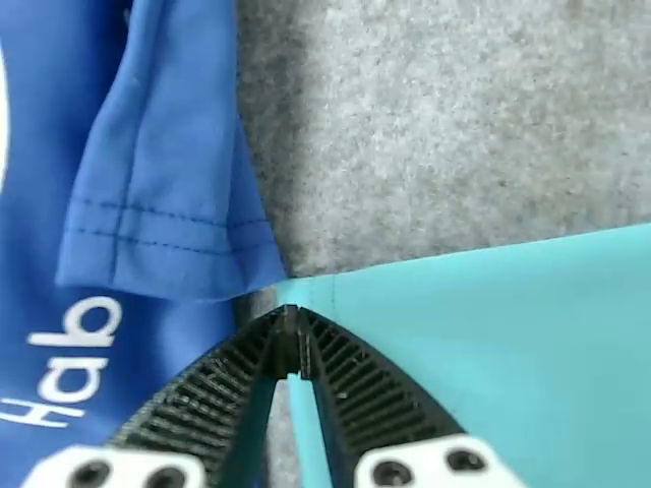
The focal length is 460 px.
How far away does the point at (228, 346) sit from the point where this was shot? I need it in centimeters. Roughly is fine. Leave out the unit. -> 11
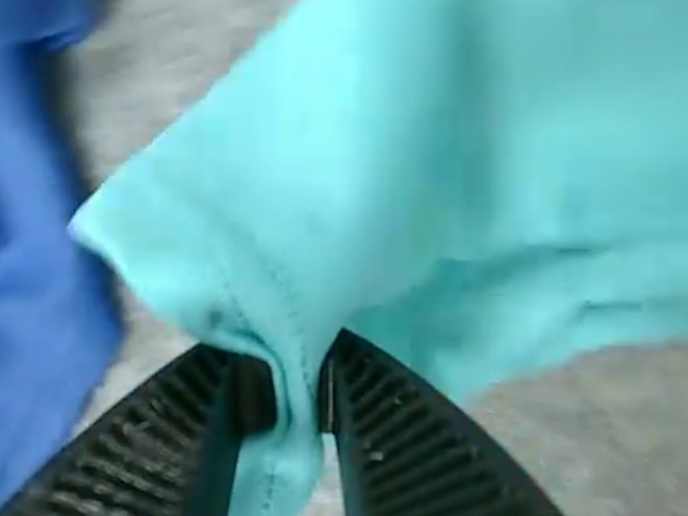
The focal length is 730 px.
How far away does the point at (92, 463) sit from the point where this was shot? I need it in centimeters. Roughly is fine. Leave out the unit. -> 9
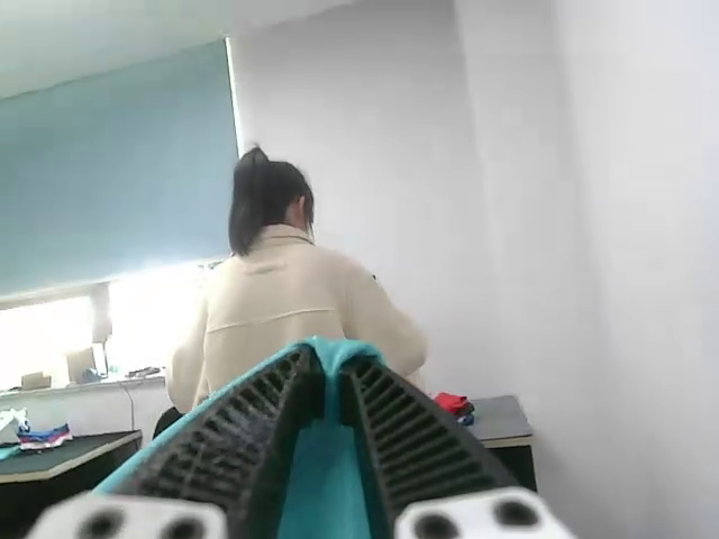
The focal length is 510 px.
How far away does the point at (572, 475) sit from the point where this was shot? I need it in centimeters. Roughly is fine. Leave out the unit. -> 170
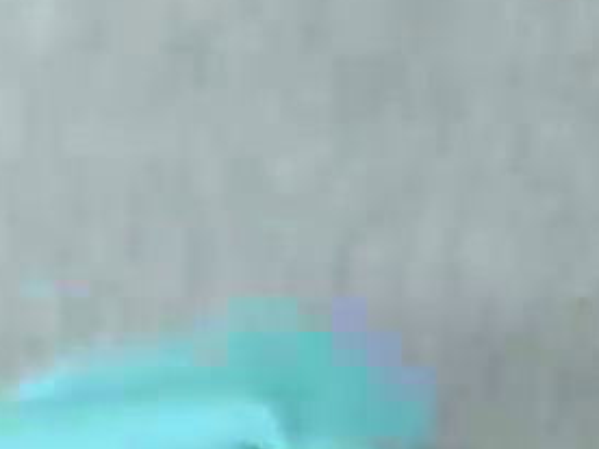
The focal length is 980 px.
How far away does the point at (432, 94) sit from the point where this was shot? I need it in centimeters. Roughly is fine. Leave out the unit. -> 33
